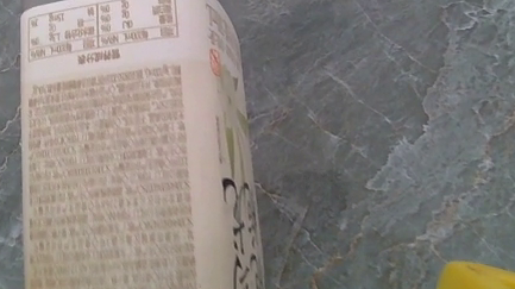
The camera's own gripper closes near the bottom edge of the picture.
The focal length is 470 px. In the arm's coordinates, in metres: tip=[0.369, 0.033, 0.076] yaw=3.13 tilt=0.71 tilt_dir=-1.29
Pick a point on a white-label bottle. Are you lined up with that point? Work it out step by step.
White-label bottle: at (133, 218)
Going straight down, the gripper lands at: (205, 282)
Error right in the image: about -0.012 m
Error up in the image: about 0.013 m
Image right, in the arm's axes = (cos(yaw), sin(yaw)) = (cos(3.13), sin(3.13)) = (-1.000, 0.012)
Image up, in the arm's axes = (-sin(yaw), cos(yaw)) = (-0.012, -1.000)
Move = error right * image right + error up * image up = -0.012 * (-1.000, 0.012) + 0.013 * (-0.012, -1.000) = (0.012, -0.013) m
Goal = tip + move = (0.369, 0.033) + (0.012, -0.013) = (0.381, 0.020) m
Distance to move = sqrt(0.012^2 + (-0.013)^2) = 0.018 m
Lined up (within 0.02 m)? 0.018 < 0.02, so yes
